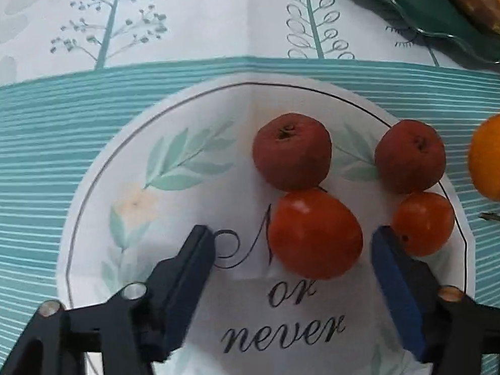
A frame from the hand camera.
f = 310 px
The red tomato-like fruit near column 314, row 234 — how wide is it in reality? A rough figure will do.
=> around 4 centimetres
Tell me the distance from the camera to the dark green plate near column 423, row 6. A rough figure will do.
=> around 19 centimetres
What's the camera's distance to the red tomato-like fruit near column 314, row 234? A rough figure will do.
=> around 10 centimetres
